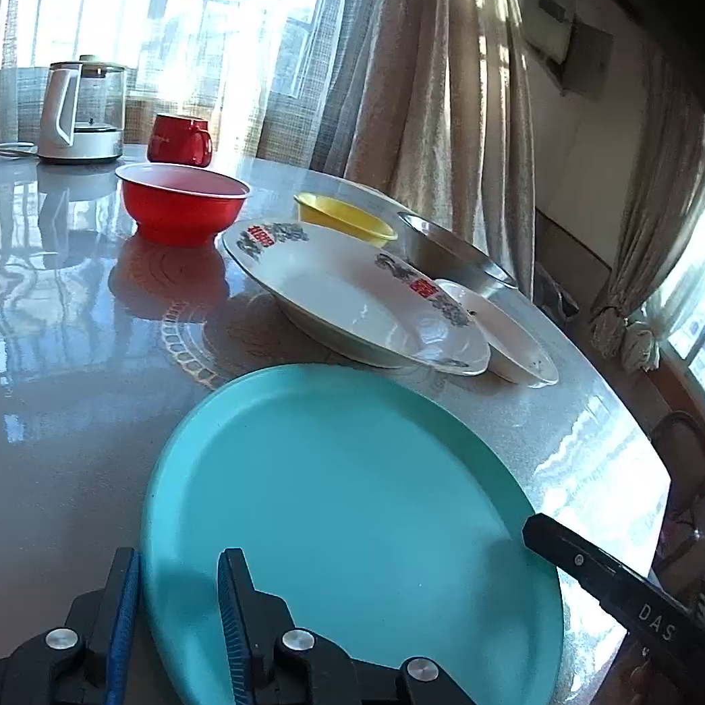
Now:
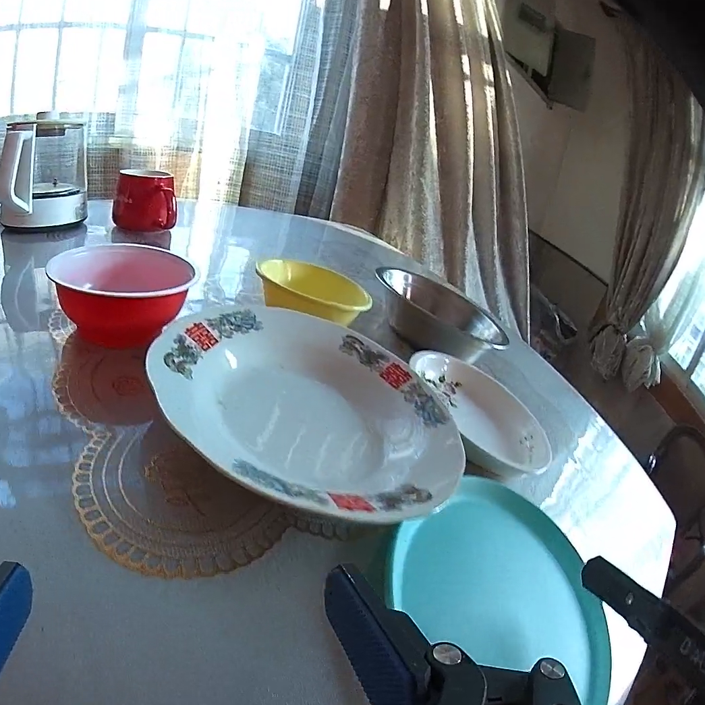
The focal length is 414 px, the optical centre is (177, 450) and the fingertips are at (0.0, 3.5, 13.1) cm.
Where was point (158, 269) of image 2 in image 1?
[215, 183]
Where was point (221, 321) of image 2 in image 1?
[275, 228]
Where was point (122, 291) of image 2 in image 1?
[191, 190]
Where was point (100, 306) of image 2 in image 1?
[168, 204]
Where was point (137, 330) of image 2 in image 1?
[199, 229]
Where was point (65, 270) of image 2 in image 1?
[133, 174]
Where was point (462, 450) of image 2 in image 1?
[487, 346]
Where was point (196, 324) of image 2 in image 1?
[255, 227]
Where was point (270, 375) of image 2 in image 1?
[318, 277]
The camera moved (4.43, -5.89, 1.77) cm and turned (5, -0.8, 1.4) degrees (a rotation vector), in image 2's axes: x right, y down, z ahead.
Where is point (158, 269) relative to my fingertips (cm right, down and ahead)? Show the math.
Same point in image 1: (215, 183)
Lens distortion: too large to triangulate
Depth ≈ 31.7 cm
Right of the camera ≈ -1.6 cm
Down from the camera ≈ -14.9 cm
From the fingertips = (right, down, depth) − fingertips = (-1.6, -14.9, 31.7) − (0.0, 3.5, 13.1) = (-1.6, -18.4, 18.6) cm
Between the fingers? no
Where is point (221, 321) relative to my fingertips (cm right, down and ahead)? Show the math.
Same point in image 1: (275, 228)
Lens distortion: too large to triangulate
Depth ≈ 27.2 cm
Right of the camera ≈ 3.0 cm
Down from the camera ≈ -8.8 cm
From the fingertips = (right, down, depth) − fingertips = (3.0, -8.8, 27.2) − (0.0, 3.5, 13.1) = (3.0, -12.3, 14.1) cm
Between the fingers? no
